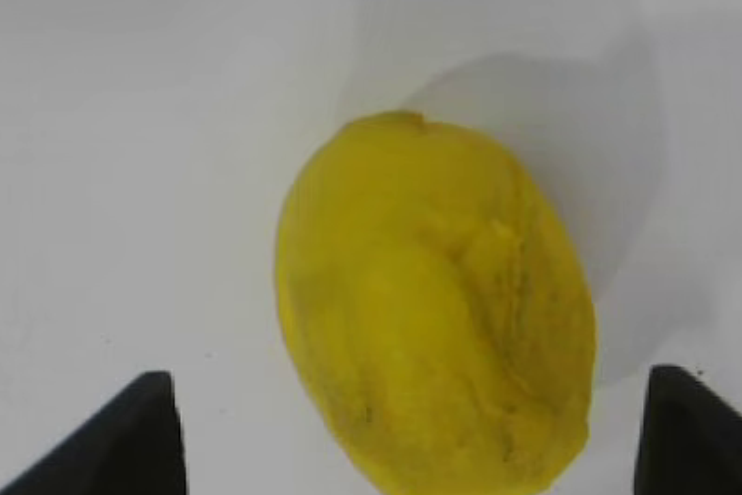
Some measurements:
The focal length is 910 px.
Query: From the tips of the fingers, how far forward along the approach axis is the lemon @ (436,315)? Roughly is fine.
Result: approximately 3 centimeters
